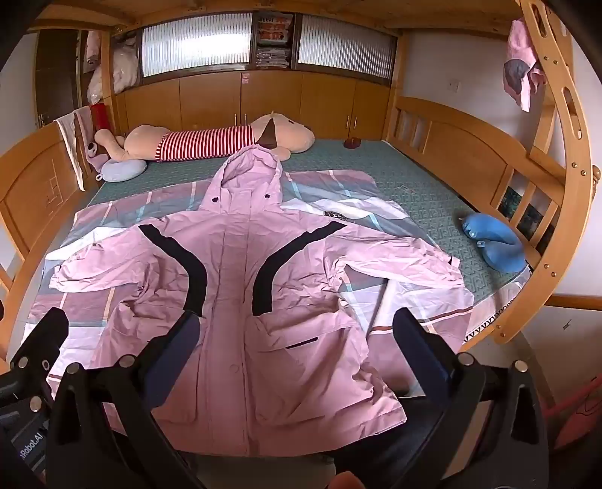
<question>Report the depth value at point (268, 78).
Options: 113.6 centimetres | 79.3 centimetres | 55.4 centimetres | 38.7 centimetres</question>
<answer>113.6 centimetres</answer>
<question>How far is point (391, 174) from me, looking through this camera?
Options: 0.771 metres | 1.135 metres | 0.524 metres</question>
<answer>1.135 metres</answer>
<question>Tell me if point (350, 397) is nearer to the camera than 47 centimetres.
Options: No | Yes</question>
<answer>Yes</answer>
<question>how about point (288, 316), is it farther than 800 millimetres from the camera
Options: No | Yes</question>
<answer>No</answer>
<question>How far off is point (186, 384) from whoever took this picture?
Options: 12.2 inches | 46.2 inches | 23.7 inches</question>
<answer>12.2 inches</answer>
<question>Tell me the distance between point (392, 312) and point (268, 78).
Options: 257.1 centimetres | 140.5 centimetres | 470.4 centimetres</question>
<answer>140.5 centimetres</answer>
